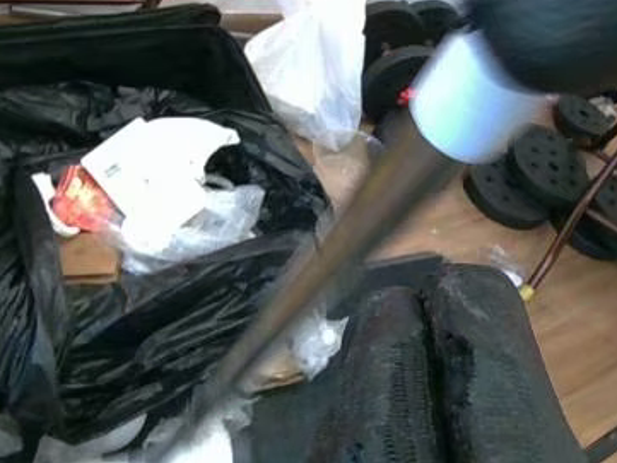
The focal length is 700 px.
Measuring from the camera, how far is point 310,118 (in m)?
1.23

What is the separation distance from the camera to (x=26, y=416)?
0.74 metres

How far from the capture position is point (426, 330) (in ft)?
0.28

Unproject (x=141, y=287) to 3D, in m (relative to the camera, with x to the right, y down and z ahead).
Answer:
(-0.176, 0.059, 0.768)

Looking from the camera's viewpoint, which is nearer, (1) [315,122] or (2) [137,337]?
(2) [137,337]

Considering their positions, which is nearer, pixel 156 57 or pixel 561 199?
pixel 156 57

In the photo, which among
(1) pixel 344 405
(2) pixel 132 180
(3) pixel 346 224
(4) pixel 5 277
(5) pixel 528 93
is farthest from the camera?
(2) pixel 132 180

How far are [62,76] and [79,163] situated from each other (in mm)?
112

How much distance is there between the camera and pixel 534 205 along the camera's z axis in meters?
1.33

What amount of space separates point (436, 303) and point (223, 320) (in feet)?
2.55

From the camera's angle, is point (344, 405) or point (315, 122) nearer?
point (344, 405)

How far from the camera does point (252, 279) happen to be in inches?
33.65

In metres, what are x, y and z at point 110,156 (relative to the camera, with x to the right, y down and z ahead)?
(-0.233, -0.091, 0.852)

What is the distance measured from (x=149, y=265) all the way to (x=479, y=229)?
2.234 feet

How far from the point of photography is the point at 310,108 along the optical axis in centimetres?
121.8

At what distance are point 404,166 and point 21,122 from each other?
79.1 centimetres

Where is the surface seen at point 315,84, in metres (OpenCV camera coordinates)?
(0.015, -0.261, 1.217)

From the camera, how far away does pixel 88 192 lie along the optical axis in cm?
84.7

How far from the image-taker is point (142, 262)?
83.2 centimetres

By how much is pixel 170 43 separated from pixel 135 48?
0.05 metres

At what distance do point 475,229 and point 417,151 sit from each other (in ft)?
3.90

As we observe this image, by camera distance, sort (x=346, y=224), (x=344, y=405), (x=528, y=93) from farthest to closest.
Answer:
(x=346, y=224) → (x=528, y=93) → (x=344, y=405)

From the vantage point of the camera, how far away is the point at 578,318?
1.23 meters
